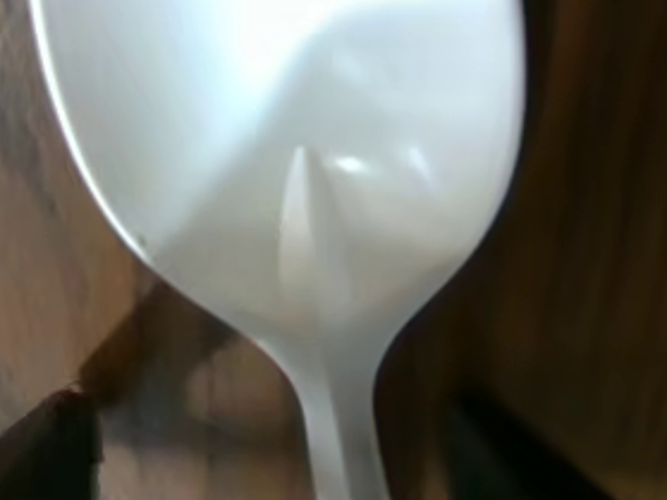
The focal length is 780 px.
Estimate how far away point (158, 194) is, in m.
0.075
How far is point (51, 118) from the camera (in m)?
0.077
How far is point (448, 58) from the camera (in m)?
0.067
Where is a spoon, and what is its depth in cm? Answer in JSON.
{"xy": [280, 39], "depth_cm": 6.8}
